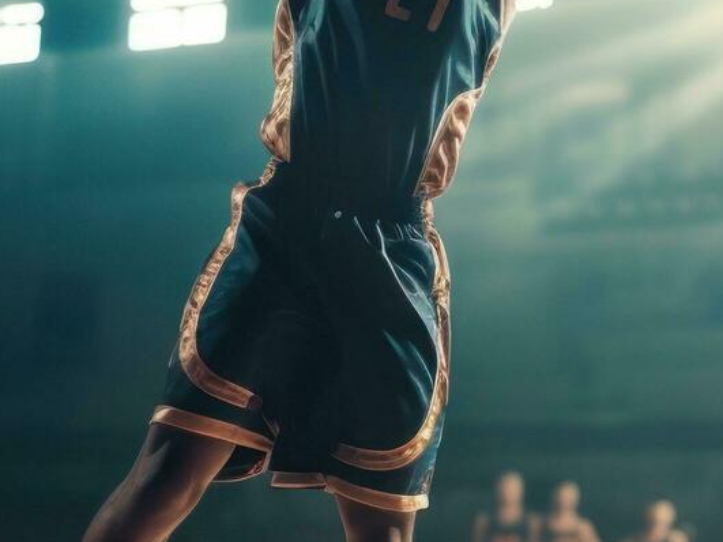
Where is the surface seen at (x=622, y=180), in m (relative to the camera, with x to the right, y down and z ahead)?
(2.44, -0.85, 15.15)

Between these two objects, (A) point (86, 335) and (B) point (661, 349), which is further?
(A) point (86, 335)

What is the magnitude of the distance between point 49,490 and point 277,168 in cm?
1506

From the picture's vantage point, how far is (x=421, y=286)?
2718 mm

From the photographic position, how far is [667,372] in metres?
14.8

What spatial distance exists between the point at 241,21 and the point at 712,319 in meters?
5.52

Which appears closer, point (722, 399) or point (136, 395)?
point (722, 399)

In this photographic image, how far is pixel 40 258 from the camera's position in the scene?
17.9 metres

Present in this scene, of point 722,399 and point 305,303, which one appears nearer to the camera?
point 305,303

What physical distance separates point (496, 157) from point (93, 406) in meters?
5.06

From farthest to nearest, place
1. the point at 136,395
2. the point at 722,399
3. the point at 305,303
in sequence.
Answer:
the point at 136,395 → the point at 722,399 → the point at 305,303

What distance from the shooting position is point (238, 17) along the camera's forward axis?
16343 millimetres

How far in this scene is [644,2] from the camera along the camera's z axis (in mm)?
14970

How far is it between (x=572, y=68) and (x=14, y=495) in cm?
730

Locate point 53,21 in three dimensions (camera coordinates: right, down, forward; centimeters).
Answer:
(-324, -264, 1728)

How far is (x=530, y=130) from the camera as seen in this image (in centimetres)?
1562

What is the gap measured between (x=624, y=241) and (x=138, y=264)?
17.4ft

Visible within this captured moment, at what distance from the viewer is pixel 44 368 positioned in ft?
58.1

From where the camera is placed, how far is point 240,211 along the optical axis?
2.77m

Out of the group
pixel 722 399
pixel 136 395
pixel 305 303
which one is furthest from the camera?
pixel 136 395

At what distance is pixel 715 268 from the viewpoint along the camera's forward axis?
14.6 m

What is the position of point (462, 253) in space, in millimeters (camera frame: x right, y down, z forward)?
(983, -171, 15869)

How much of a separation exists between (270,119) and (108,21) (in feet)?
48.3
